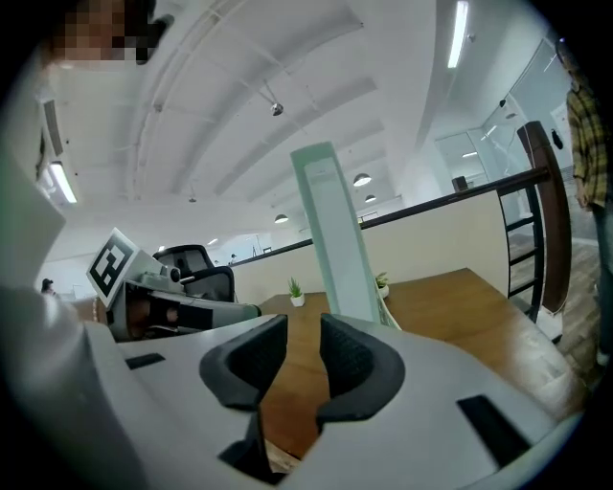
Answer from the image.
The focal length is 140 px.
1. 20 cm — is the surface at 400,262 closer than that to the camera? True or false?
false
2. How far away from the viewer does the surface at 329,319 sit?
9.5 cm
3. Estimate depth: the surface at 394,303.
39.7 cm
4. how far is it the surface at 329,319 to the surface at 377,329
3.5 cm
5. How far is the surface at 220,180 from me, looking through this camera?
366.9 cm
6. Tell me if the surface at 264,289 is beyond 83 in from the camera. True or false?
false
